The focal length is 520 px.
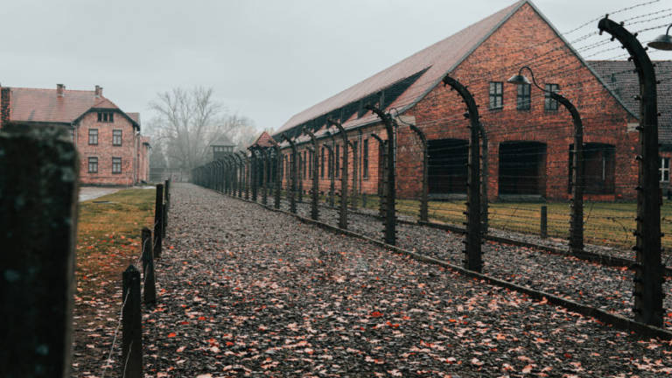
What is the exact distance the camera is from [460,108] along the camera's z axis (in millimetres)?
28078

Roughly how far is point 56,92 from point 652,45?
56101 mm

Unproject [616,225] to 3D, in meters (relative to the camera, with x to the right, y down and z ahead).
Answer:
(8.41, 1.09, 15.71)

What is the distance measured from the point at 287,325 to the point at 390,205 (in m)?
6.36

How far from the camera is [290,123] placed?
205 ft

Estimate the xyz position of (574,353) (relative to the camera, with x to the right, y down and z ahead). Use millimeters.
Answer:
(2140, 1480, 4703)

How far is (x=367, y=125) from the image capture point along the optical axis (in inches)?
1225

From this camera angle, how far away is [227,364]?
4.38m

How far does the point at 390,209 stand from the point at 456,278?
3.49 meters

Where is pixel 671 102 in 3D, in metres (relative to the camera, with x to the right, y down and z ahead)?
(22.23, -5.71, 34.72)

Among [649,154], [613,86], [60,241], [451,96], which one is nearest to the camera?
[60,241]

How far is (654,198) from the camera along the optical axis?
220 inches

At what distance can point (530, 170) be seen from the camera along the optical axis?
31.3 m

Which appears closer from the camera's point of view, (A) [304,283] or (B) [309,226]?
(A) [304,283]

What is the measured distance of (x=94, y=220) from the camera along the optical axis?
53.4 ft

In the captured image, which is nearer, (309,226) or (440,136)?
(309,226)

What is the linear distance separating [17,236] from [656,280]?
613 cm

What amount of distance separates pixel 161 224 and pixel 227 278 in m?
2.76

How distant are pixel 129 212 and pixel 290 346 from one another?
1721 centimetres

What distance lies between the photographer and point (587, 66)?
96.2ft

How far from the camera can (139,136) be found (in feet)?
212

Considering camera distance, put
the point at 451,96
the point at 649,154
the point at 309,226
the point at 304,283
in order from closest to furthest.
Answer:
the point at 649,154
the point at 304,283
the point at 309,226
the point at 451,96

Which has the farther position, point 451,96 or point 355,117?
point 355,117
